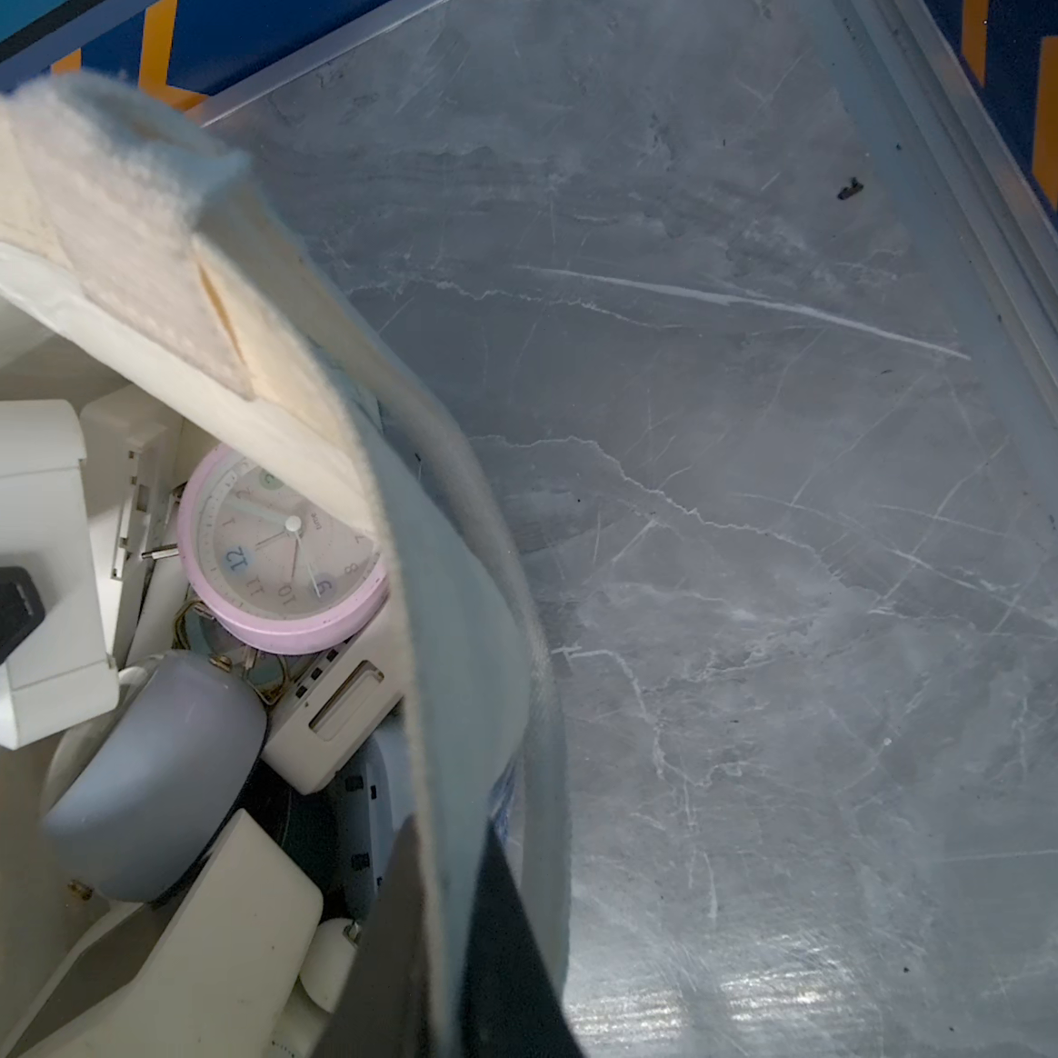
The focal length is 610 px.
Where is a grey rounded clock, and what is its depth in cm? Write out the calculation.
Position in the image: (158, 770)
Edge pixels: (100, 745), (224, 820)
Size in the image = √((224 − 100)² + (820 − 745)²) = 145 px
Actual size ≈ 5.3 cm
Distance from the camera = focal length × actual size / size in the image = 610 × 5.3 / 145 = 22.3 cm
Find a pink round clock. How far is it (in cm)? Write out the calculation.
Position in the image: (285, 543)
Edge pixels: (180, 509), (364, 624)
Size in the image = √((364 − 180)² + (624 − 509)²) = 217 px
Actual size ≈ 8.6 cm
Distance from the camera = focal length × actual size / size in the image = 610 × 8.6 / 217 = 24.2 cm
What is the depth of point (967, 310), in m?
0.304
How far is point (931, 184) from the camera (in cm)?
32.6
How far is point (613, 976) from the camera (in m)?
0.293
